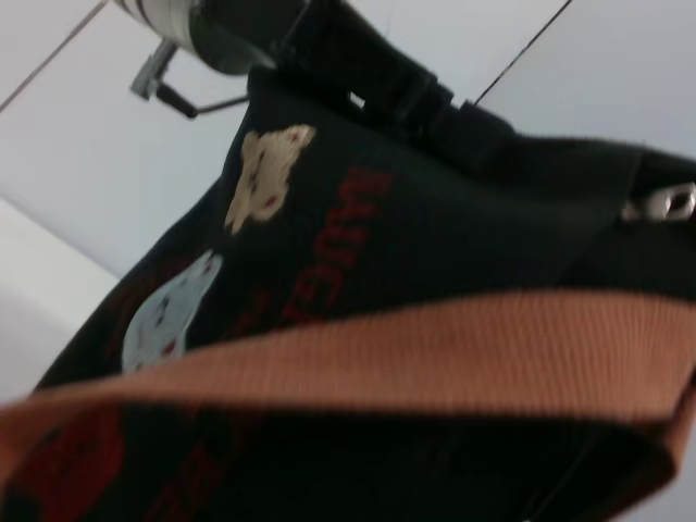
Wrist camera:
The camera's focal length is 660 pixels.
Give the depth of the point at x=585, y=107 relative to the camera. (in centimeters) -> 73.4 cm
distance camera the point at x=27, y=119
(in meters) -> 0.644 m
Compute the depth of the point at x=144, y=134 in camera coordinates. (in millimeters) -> 696 mm
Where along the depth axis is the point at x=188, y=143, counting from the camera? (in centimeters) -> 71.9 cm
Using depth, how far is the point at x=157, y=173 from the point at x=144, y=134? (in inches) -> 1.7 in
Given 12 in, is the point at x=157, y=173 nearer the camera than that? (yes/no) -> no
